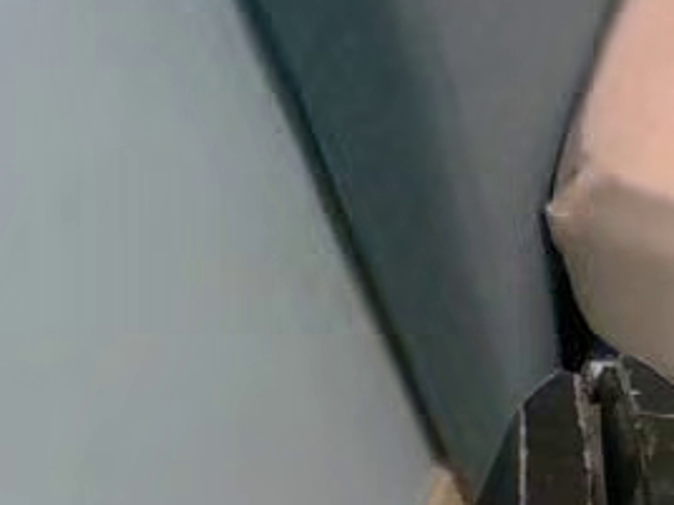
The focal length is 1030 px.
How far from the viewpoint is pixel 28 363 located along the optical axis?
0.41 m

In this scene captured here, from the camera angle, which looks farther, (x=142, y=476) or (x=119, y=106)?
(x=142, y=476)

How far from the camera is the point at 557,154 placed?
23.58 inches

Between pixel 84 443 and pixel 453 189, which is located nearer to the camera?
pixel 84 443

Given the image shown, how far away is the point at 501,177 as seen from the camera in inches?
21.08

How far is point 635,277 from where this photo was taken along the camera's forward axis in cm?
61.6

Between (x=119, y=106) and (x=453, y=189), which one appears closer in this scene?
(x=119, y=106)

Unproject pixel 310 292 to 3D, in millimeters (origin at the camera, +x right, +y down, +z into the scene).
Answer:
(-13, 22, 573)

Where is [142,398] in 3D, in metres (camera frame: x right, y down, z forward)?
(-0.084, 0.065, 0.471)

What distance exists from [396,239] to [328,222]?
0.04 m

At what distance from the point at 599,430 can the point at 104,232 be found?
355 millimetres

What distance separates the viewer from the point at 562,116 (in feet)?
1.94

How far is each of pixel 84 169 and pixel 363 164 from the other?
16.8 centimetres

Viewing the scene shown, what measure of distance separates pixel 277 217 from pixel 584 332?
30.5 centimetres

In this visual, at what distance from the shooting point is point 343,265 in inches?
23.62

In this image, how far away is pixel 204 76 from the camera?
455mm

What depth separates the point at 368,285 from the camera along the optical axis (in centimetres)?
63.8

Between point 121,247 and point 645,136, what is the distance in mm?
302

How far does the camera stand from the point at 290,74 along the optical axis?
1.644 ft

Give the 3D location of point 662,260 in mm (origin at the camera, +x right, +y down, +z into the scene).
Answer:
(191, 4, 586)

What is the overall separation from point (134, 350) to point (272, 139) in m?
0.12
